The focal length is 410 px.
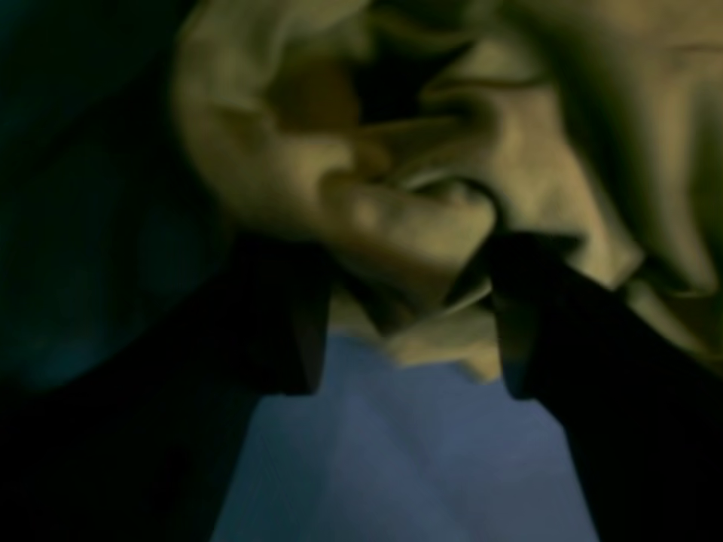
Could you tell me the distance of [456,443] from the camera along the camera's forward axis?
14.3 cm

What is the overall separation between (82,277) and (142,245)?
1.7 cm

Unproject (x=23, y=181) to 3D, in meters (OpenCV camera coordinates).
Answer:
(-0.093, -0.025, 0.125)

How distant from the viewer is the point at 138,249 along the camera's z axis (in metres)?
0.129

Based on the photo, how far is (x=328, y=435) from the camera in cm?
13.5

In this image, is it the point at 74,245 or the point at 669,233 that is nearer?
the point at 669,233

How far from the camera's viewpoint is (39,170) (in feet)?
0.415

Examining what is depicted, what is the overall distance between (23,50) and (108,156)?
0.037m

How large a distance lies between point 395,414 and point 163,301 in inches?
3.19

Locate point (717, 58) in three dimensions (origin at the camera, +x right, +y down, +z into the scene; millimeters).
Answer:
(145, -87, 152)

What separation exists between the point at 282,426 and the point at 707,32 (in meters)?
0.232

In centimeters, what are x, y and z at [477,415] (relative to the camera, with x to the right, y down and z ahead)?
(4.2, 5.3, 14.6)

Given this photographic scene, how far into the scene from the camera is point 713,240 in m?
0.104

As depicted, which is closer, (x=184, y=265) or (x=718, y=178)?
(x=718, y=178)

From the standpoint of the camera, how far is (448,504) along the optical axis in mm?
140

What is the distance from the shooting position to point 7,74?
0.418ft

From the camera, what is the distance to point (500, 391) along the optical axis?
0.487 feet

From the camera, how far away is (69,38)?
0.432 ft

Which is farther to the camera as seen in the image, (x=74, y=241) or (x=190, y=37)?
(x=74, y=241)

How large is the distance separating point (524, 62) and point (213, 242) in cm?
10.1
